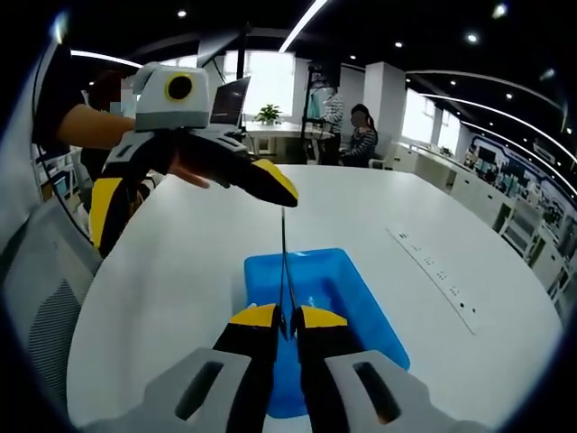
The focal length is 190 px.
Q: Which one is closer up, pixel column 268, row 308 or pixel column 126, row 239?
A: It looks like pixel column 268, row 308 is nearer.
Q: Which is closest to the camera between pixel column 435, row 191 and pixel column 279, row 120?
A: Pixel column 435, row 191 is nearer the lens.
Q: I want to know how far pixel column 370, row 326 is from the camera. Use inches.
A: Looks like 6 in.
